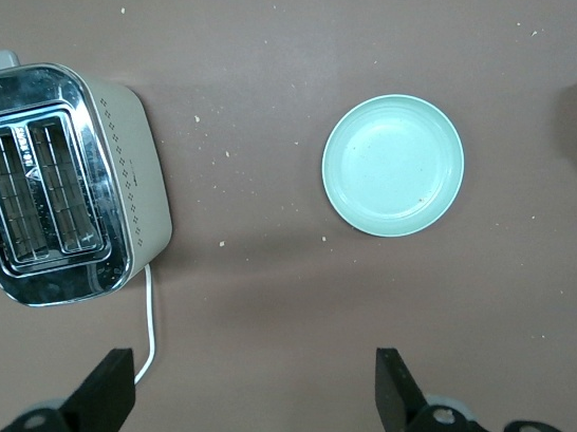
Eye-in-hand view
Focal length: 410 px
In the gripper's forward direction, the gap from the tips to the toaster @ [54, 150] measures 28 cm.
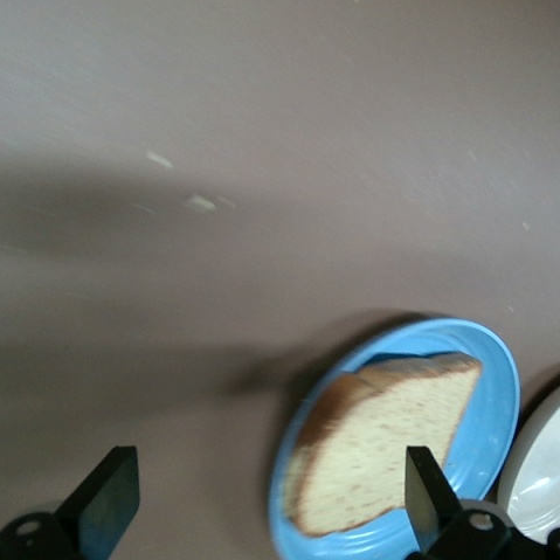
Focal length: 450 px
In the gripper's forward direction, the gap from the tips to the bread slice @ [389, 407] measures 9 cm.
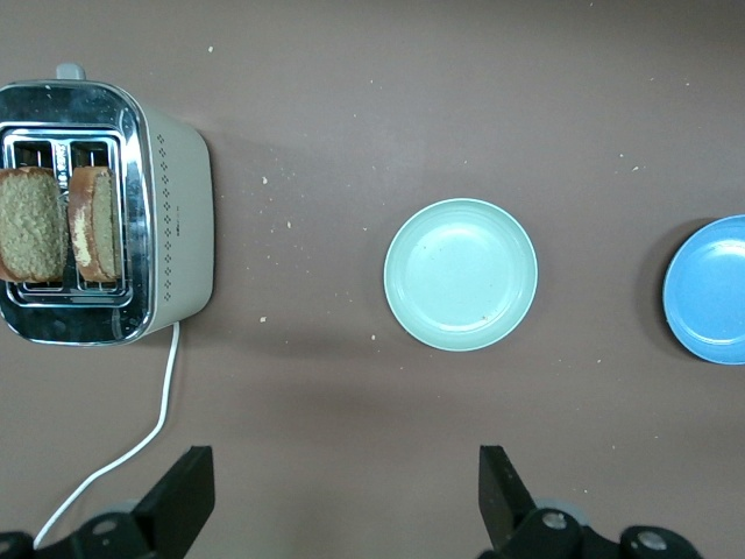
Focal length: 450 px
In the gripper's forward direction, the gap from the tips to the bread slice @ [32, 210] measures 25 cm.
